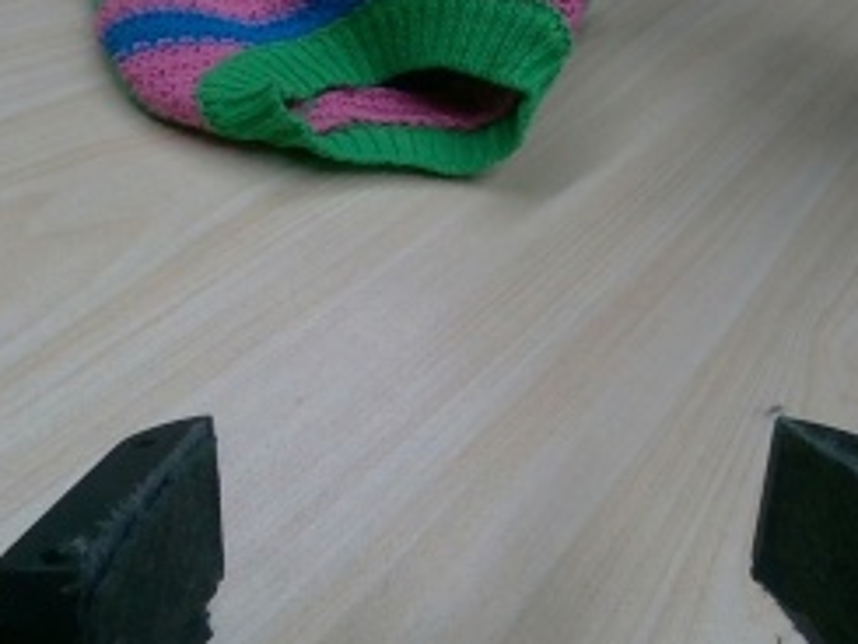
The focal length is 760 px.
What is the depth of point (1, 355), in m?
0.159
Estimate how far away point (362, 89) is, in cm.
23.6
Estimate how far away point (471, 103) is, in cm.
23.8
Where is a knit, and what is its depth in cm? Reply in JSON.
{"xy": [358, 78], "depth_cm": 23.5}
